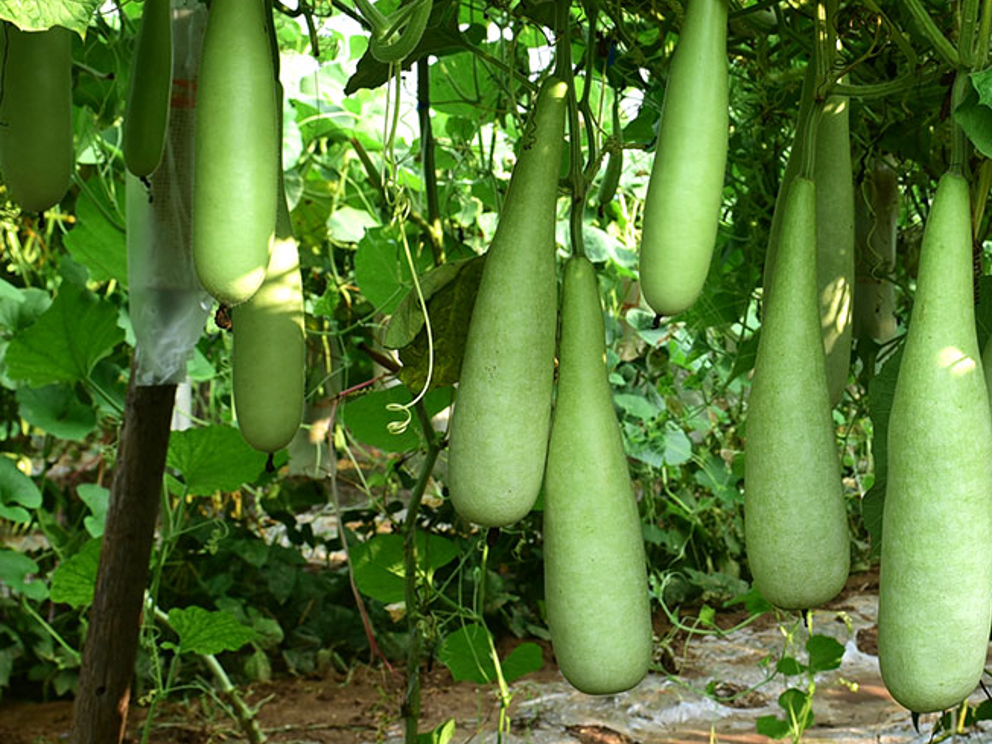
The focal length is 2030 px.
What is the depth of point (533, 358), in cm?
169.4
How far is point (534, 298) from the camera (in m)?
1.705
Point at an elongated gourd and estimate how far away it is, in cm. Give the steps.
Pixel: (939, 478)
Opposite edges: (930, 711), (948, 172)
Size in pixels = √((948 − 930)² + (711 − 172)²) = 539 px
Actual size ≈ 40.7 cm
Distance = focal length × actual size ÷ size in pixels = 2030 × 40.7 ÷ 539 = 153.3 cm
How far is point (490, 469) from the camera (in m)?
1.667
